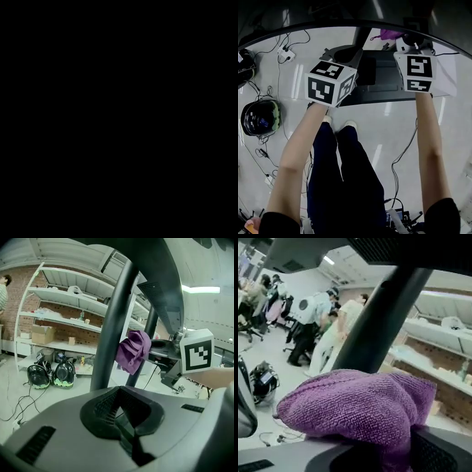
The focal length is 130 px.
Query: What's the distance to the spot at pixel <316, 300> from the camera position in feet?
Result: 6.9
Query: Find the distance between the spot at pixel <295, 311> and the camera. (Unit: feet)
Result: 6.8
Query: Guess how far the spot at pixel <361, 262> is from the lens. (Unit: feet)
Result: 11.3
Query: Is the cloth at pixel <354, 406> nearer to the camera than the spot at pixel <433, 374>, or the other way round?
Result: cloth at pixel <354, 406>
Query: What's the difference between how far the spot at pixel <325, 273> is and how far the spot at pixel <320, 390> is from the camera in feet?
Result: 16.3
